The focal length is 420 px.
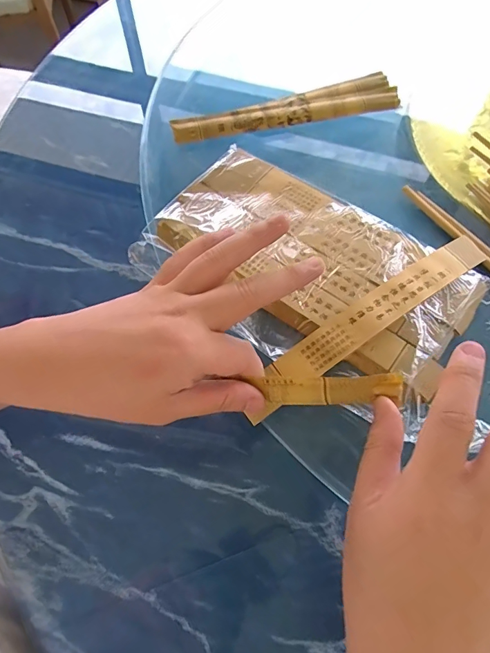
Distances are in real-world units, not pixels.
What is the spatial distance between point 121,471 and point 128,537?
1.92 inches

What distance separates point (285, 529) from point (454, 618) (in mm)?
151

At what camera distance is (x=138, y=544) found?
1.046ft

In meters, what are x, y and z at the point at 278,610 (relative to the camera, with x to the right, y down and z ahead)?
(0.024, 0.201, 0.301)

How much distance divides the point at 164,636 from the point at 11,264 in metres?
0.36

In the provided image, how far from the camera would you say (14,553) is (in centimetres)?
31.6

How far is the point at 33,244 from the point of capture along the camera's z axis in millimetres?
440

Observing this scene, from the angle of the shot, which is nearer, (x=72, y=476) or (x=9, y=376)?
(x=9, y=376)

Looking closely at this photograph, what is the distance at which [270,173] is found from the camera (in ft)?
1.35

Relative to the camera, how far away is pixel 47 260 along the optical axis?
1.426ft

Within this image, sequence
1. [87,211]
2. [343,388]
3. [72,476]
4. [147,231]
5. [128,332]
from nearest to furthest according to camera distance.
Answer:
1. [128,332]
2. [343,388]
3. [72,476]
4. [147,231]
5. [87,211]

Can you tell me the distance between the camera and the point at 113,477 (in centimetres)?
33.9

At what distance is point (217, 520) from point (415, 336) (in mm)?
210

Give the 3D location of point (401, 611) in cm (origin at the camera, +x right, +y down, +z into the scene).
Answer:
(7.0, 12.9, 19.2)

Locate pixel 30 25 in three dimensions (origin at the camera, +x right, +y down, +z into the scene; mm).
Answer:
(-646, -909, 1263)

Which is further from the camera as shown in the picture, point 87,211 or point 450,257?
point 87,211

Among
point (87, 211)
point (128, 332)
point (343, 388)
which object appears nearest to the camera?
point (128, 332)

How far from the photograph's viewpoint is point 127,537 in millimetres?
321

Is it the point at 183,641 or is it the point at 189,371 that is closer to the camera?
the point at 189,371

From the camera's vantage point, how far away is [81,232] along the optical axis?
44.5cm

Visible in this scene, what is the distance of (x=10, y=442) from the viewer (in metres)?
0.35

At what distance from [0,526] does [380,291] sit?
1.144 feet

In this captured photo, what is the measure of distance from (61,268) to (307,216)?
0.25m
